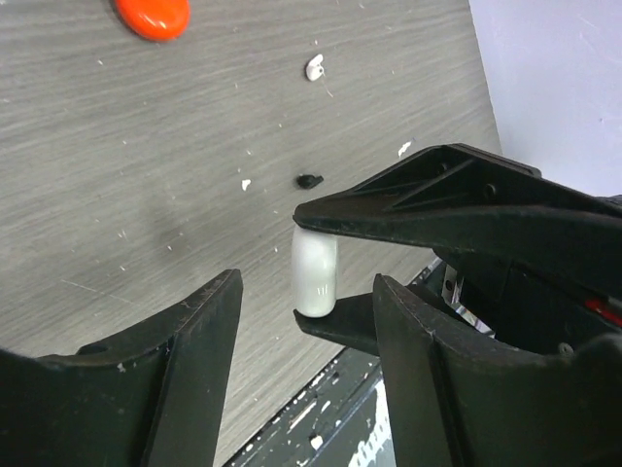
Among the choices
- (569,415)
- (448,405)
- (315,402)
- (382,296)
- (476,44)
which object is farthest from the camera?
(476,44)

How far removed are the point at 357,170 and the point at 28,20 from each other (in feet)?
0.96

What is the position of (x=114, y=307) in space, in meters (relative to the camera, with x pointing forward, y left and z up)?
(0.250, 0.130, -0.048)

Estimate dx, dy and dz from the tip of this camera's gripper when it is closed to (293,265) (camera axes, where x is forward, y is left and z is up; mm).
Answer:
(20, 6, 4)

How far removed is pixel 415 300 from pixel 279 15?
1.082 ft

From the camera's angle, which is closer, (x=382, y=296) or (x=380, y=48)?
(x=382, y=296)

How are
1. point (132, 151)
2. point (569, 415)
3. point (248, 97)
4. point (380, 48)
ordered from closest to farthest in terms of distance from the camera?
point (569, 415)
point (132, 151)
point (248, 97)
point (380, 48)

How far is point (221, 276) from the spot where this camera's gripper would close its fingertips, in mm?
33

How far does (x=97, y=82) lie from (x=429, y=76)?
41.8 cm

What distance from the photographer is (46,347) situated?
0.23 metres

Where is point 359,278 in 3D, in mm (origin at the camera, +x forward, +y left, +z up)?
(410, -51, -47)

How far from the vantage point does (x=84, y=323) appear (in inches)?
9.39

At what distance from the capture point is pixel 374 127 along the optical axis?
0.43 meters

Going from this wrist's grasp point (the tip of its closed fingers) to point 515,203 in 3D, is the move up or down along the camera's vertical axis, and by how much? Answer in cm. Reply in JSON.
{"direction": "up", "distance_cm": 2.9}

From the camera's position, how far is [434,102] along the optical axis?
0.52 meters

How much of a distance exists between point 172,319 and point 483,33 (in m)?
0.73

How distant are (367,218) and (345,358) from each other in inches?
10.91

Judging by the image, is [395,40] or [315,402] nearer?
[315,402]

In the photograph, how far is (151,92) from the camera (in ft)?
0.89

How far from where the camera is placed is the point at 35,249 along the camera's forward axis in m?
0.22

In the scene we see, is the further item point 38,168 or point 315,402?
point 315,402

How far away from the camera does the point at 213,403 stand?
0.11m

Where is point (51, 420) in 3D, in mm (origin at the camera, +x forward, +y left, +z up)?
(46, 32, -23)

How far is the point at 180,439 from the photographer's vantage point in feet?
0.27

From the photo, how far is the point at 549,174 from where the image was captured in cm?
67.8

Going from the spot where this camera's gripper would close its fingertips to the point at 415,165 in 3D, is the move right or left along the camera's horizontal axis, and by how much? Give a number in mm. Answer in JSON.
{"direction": "right", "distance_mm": 50}

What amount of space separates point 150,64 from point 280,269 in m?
0.19
